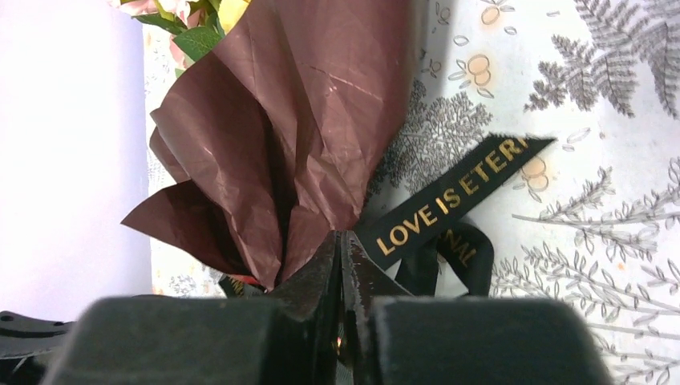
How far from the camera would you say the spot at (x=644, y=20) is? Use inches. 5.2 inches
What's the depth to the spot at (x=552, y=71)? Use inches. 6.1 inches
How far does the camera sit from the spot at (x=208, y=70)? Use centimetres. 18.7 centimetres
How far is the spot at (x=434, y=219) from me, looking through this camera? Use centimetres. 17.1 centimetres
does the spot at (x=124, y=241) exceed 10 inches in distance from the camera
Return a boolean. true
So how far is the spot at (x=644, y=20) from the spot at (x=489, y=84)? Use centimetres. 6.1 centimetres
